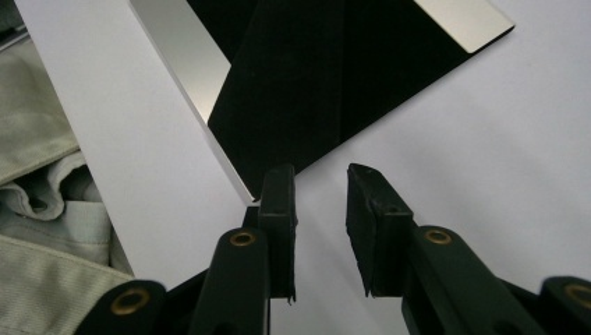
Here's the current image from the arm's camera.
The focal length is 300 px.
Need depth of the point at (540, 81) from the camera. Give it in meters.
0.149 m.
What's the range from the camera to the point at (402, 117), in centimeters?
15.1 cm.
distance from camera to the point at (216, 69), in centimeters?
17.0 cm.
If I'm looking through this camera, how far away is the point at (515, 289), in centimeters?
6.1 cm.
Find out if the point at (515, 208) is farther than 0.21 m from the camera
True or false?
False.
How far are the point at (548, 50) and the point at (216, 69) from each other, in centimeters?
17.3 cm.
